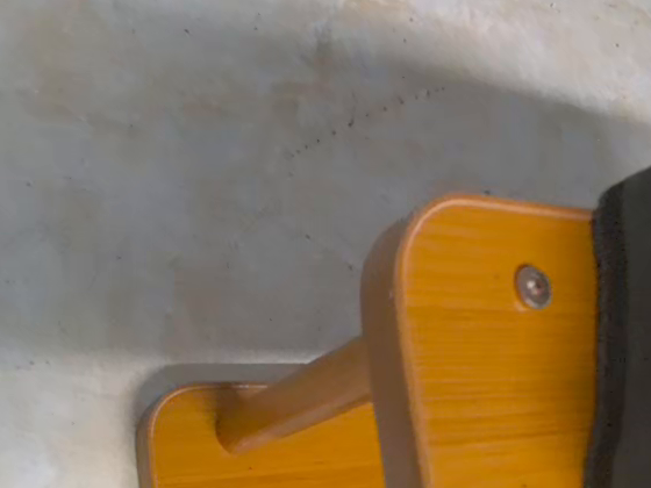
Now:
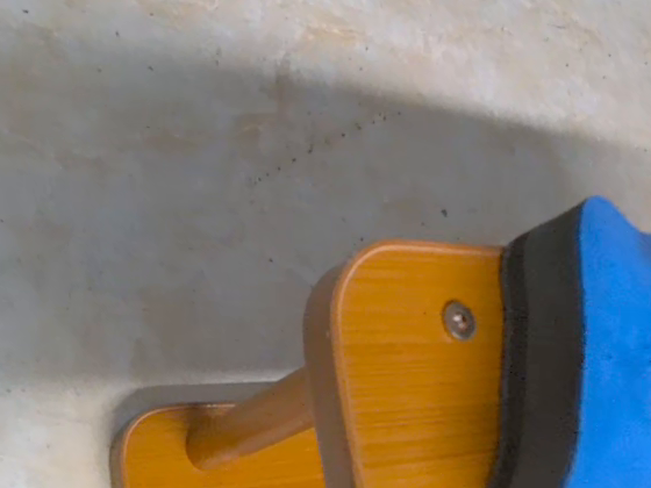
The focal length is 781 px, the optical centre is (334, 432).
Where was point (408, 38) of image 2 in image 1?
[454, 11]
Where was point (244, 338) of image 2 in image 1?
[279, 317]
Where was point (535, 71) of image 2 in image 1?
[583, 50]
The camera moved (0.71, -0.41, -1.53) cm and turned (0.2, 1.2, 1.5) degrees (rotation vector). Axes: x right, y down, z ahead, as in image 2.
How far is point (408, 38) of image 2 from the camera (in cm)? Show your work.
Match in image 1: (454, 11)
Lens distortion: small, but non-square pixels can throw off triangulation
Estimated depth: about 37.9 cm
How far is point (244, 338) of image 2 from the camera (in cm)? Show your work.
Match in image 1: (279, 317)
Lens distortion: small, but non-square pixels can throw off triangulation
Estimated depth: about 29.9 cm
